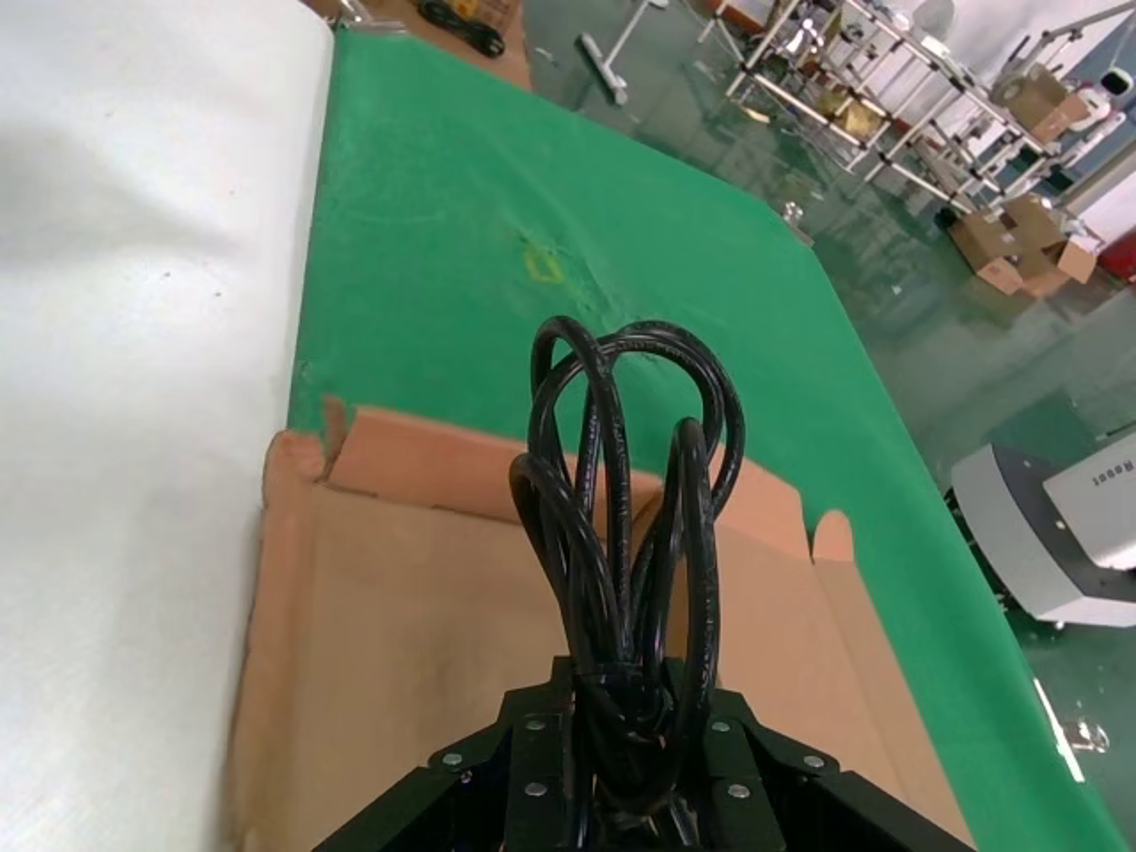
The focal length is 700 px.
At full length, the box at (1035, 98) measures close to 39 cm.
